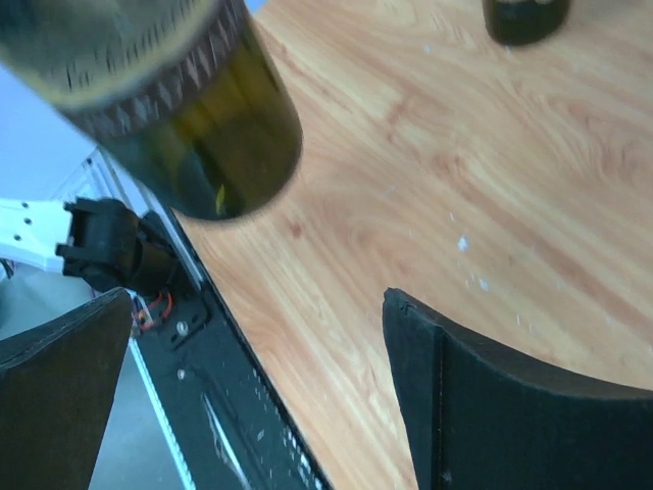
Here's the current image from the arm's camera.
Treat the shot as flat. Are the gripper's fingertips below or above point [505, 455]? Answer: above
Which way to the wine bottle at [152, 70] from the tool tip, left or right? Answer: left
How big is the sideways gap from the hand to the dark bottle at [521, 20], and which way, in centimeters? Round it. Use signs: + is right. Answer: 23
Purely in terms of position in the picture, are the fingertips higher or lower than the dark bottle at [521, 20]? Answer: lower
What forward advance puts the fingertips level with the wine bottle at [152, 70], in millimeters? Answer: 33
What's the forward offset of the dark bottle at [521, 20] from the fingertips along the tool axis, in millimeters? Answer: 332
